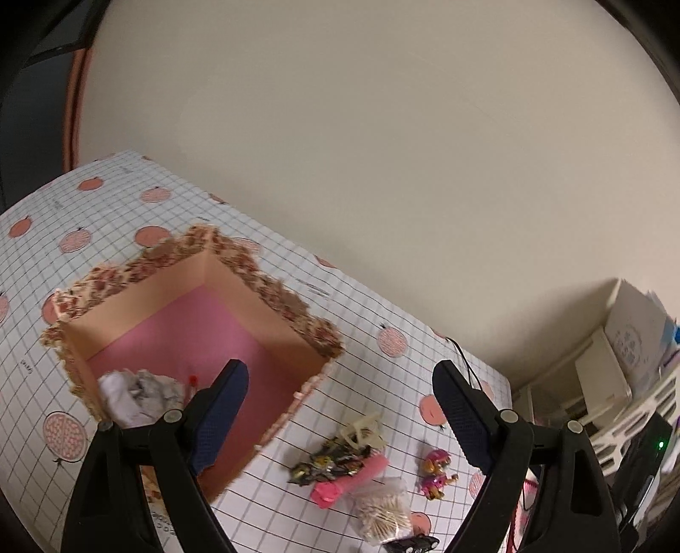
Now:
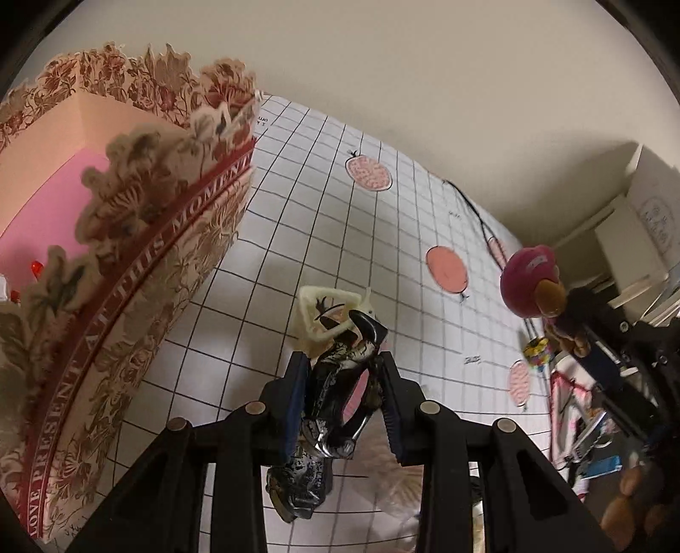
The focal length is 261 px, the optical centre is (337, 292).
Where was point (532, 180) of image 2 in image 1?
[519, 331]
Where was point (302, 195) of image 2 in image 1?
[349, 362]
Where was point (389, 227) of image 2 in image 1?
[398, 383]
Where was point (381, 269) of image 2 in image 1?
[389, 410]
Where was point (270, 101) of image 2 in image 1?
[332, 275]
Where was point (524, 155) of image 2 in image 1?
[512, 314]
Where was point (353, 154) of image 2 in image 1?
[383, 326]
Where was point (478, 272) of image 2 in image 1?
hidden
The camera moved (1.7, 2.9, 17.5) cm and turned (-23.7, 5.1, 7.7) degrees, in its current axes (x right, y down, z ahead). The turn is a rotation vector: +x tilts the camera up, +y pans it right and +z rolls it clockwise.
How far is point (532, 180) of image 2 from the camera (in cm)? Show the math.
Same point in image 1: (519, 331)
Lens distortion: too large to triangulate
Depth ~ 35.2 cm
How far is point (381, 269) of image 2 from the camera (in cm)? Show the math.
Same point in image 1: (389, 410)
Lens distortion: too large to triangulate
Depth ~ 22.4 cm
